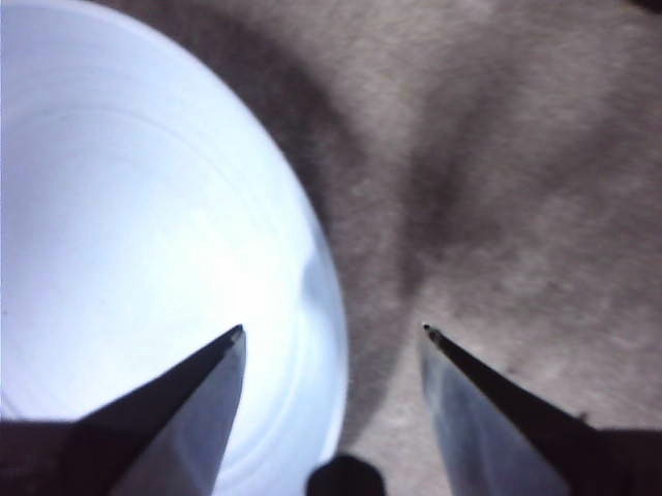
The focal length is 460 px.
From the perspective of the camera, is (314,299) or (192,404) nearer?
(192,404)

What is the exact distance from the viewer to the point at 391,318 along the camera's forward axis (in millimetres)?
151

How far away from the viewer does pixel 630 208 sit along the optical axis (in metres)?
0.126

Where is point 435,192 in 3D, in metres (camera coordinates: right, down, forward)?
(0.029, -0.016, 0.138)

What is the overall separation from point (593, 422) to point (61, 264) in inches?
7.52

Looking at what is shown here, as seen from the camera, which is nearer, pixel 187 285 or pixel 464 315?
pixel 464 315

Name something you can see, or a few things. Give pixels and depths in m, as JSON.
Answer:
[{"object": "plate", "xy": [136, 259], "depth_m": 0.169}]

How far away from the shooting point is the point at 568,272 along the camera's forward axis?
0.438 feet

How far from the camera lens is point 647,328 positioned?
0.430ft

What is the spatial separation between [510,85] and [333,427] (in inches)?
4.29

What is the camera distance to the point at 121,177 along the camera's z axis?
0.163m

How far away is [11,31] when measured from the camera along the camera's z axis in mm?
137

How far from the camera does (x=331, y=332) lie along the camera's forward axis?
13.7cm

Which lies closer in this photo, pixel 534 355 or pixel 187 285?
pixel 534 355

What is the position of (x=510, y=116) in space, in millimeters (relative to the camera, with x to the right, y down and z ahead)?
(47, -36, 129)

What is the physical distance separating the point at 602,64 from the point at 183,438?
0.132 metres

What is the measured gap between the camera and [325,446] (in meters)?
0.141

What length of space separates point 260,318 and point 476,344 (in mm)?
72
